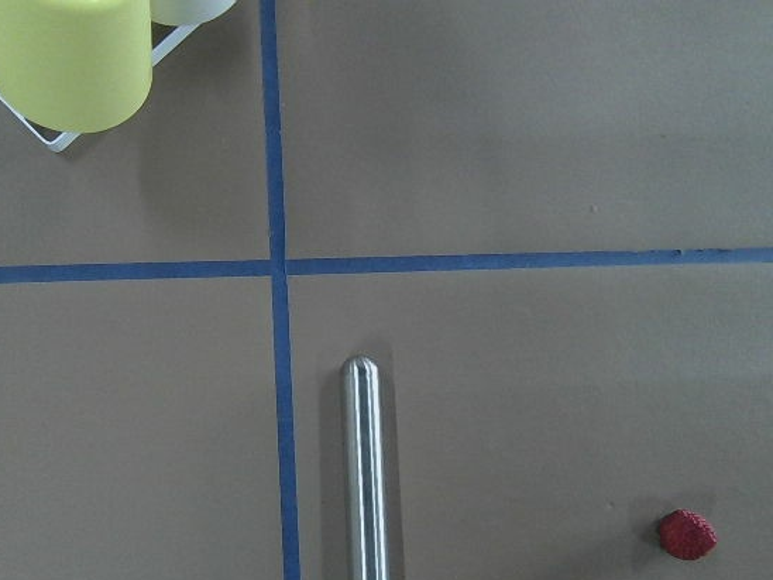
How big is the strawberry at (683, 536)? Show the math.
True span ~ 3.1 cm
Opposite edges: (667, 553), (703, 517)
Span in pixels = sqrt((703 - 667)**2 + (553 - 517)**2) = 51 px
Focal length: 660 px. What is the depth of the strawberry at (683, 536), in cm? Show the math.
Distance from the camera = focal length * true span / span in pixels = 660 * 3.1 / 51 = 40.1 cm
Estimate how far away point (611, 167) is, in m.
0.429
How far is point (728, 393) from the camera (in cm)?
43.2
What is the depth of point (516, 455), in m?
0.414
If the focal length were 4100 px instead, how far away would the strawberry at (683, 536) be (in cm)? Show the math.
Distance from the camera = focal length * true span / span in pixels = 4100 * 3.1 / 51 = 249.2 cm
